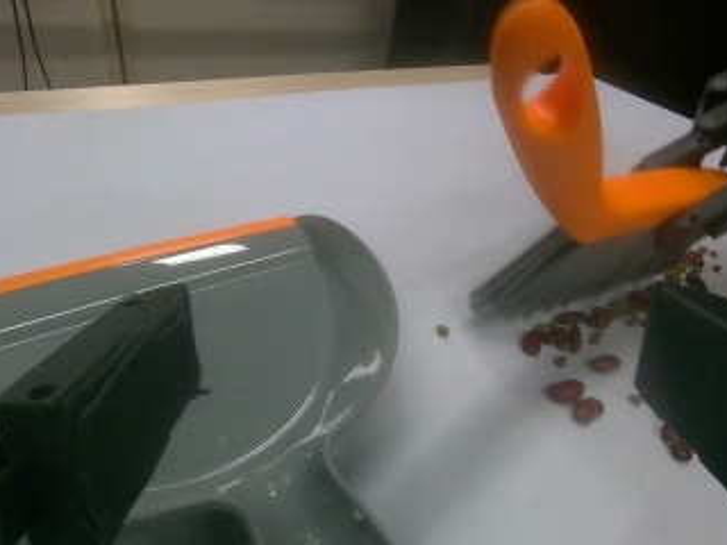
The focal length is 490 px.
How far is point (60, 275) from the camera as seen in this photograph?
8.48 inches

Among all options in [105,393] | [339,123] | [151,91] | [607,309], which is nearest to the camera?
[105,393]

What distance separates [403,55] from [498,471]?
1.605 m

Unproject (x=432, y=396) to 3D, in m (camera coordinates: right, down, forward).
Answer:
(0.028, 0.050, 0.200)

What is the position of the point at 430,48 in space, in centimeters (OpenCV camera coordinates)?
(20.4, -68.1, 149.5)

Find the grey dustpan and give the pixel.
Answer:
[262,341]

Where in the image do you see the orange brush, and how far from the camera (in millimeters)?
(569, 148), 156 millimeters

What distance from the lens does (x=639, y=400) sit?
0.702ft

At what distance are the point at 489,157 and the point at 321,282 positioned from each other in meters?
0.216

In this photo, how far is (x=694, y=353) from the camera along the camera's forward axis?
74 millimetres

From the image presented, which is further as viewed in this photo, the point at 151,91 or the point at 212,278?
the point at 151,91

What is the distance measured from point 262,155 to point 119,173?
9.0 cm

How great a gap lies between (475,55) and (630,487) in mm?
1394

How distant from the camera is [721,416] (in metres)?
0.070

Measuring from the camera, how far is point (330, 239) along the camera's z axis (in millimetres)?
245

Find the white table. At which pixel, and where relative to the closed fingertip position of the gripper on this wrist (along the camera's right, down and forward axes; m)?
[171, 171], offset (-0.128, -0.070, 0.189)

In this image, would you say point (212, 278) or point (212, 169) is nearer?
point (212, 278)

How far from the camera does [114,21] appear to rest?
1.243 m

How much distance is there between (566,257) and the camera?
0.690ft

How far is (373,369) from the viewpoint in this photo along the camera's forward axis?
0.206 m
